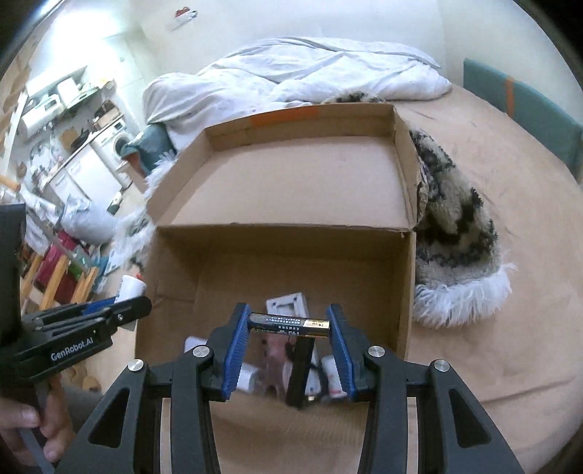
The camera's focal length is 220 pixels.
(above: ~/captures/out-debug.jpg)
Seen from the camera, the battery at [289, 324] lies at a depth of 11 cm.
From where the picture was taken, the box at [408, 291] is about 15 cm away.
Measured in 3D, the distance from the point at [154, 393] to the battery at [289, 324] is 7 cm.
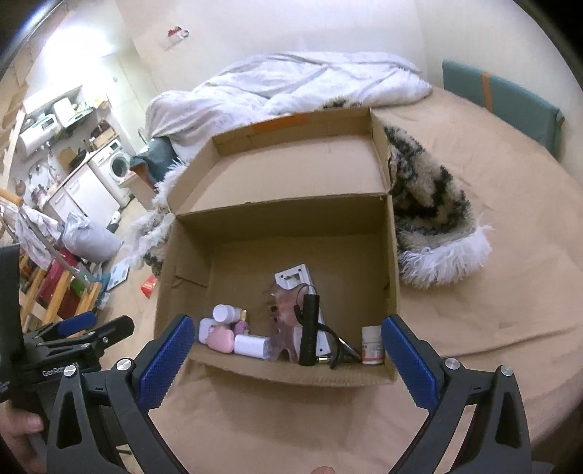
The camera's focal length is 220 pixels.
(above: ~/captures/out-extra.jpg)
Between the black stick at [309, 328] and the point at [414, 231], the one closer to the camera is the black stick at [309, 328].
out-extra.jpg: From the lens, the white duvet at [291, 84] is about 90 cm away.
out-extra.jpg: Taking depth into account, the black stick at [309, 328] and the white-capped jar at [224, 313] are 12 cm apart.
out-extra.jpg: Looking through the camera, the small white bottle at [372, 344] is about 24 cm away.
